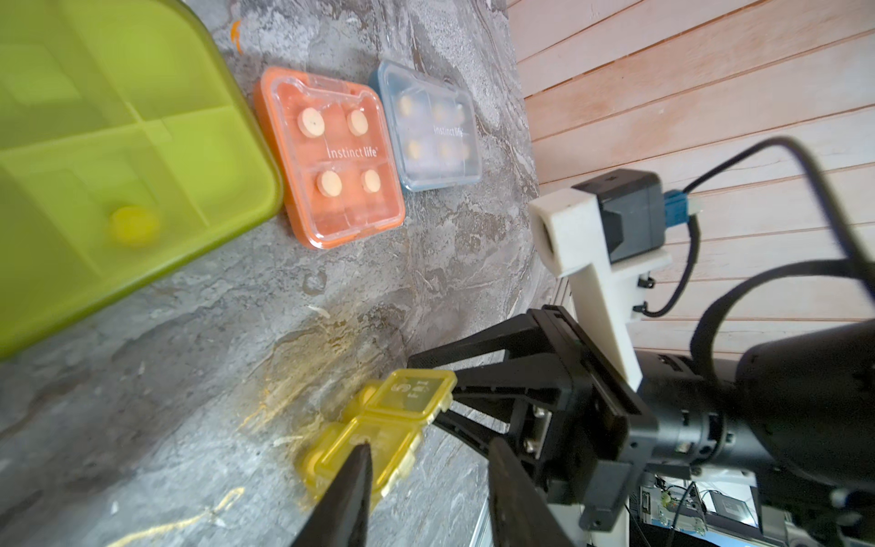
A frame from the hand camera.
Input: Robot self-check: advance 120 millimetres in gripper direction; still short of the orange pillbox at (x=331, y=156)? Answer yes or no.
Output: No.
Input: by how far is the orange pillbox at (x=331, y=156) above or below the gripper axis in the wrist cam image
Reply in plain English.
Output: Nudge it 72 millimetres up.
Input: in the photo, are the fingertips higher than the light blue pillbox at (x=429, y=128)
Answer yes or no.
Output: No.
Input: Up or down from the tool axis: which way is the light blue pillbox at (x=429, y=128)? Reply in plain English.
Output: Move the gripper up.
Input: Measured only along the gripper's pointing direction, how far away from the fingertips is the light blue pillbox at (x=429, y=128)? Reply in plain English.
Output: It's 150 millimetres.
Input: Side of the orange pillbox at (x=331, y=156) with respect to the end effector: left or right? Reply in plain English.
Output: Hmm, left.
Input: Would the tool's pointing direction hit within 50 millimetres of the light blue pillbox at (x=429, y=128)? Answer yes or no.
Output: No.
